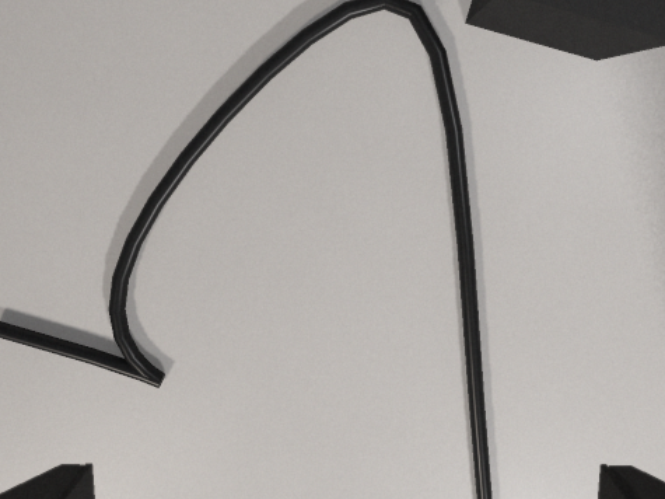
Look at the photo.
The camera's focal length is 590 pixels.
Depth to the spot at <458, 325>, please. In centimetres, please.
17.0 cm.
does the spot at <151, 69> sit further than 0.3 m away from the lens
No.
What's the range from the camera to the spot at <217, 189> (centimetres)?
16.5 cm.
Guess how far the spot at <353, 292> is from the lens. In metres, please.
0.169 m.
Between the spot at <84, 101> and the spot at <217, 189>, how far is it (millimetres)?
43 mm.
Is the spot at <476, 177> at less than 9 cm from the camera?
No.
